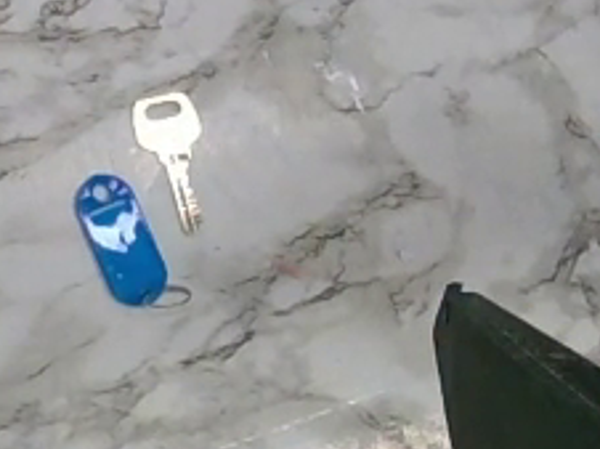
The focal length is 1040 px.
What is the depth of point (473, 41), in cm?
44.5
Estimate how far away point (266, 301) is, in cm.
39.0
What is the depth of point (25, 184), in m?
0.37
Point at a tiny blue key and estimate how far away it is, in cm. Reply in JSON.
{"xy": [110, 213], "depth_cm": 37.4}
